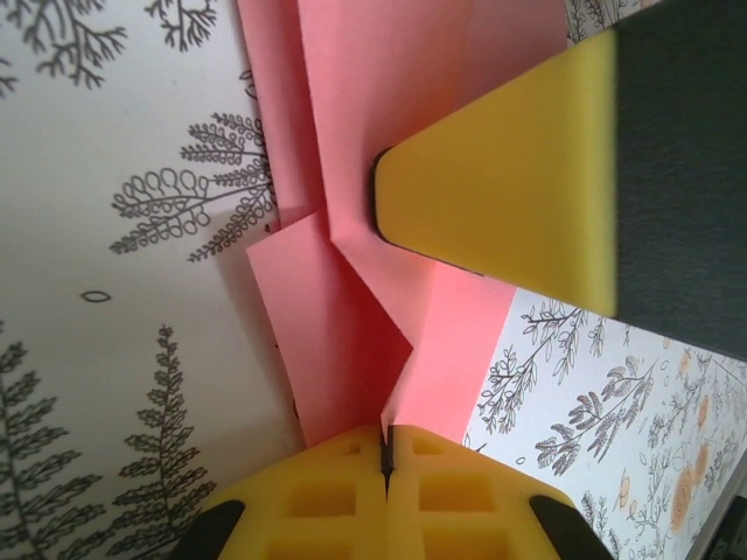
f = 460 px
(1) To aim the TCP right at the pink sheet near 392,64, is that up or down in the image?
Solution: up
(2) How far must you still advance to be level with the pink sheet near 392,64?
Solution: 0.026 m
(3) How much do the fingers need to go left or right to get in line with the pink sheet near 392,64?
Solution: 0.001 m right
